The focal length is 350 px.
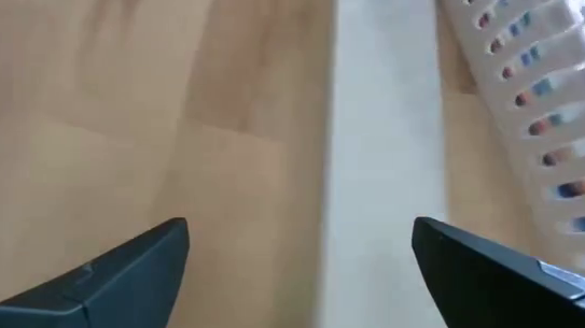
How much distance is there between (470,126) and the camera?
0.17 meters

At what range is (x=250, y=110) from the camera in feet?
0.47

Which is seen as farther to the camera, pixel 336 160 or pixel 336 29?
pixel 336 29

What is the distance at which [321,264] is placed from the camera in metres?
0.13

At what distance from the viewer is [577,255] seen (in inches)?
6.10

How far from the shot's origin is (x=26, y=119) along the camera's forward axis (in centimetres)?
11.7

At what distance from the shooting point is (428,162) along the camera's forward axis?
6.25 inches

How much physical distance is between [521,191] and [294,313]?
0.402ft

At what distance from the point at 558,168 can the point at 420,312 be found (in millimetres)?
89

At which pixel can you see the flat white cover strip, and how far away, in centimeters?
(379, 185), 14.9 centimeters

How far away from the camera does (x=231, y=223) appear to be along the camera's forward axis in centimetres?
12.7

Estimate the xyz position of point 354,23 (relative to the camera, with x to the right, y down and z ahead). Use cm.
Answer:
(3.0, -6.7, 17.1)

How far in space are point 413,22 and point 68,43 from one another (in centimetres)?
15.8

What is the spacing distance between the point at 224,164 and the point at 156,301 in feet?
0.20

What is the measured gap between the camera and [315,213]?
0.449 ft

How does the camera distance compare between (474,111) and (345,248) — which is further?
(474,111)

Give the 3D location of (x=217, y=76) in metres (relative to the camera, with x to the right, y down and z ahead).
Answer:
(-0.031, -0.036, 0.143)

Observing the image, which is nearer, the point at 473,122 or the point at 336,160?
the point at 336,160
